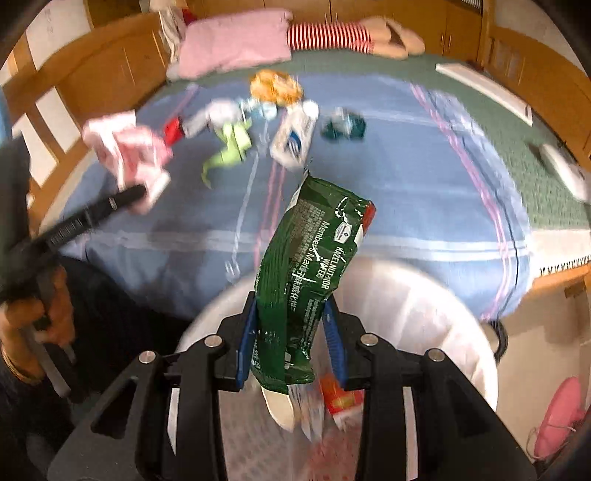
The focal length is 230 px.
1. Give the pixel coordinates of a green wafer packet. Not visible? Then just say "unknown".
[314, 259]
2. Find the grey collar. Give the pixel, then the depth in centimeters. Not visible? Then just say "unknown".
unknown
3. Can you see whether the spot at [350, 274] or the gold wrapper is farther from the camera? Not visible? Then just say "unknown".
the gold wrapper
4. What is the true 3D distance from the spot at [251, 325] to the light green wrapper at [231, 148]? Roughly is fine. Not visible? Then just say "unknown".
32 centimeters
